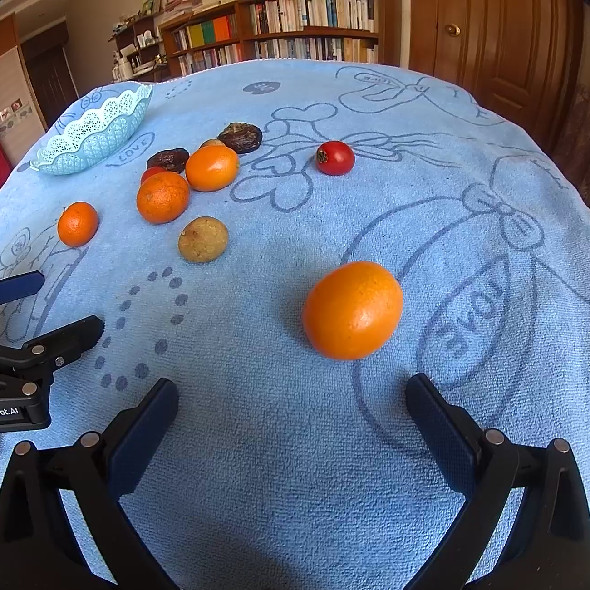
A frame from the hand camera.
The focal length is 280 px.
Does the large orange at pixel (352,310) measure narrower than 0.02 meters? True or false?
false
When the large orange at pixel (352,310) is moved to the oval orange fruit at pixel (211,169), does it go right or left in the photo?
left
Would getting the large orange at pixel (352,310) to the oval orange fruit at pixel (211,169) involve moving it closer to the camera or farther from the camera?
farther
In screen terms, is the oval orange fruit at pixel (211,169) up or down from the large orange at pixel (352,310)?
up
